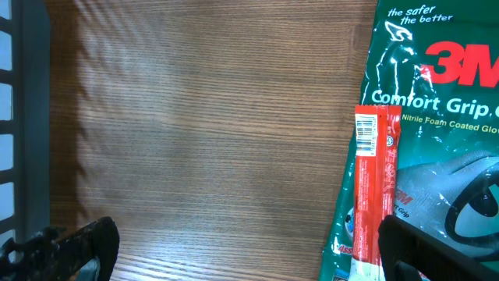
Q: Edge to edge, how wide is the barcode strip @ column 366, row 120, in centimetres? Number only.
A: 1.4
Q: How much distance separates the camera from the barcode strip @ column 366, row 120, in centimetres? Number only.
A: 19.3
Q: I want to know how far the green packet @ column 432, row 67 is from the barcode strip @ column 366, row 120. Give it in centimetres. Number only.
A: 5.8
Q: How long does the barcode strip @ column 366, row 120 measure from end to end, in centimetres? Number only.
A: 3.1
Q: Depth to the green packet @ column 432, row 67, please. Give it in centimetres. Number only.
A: 18.1
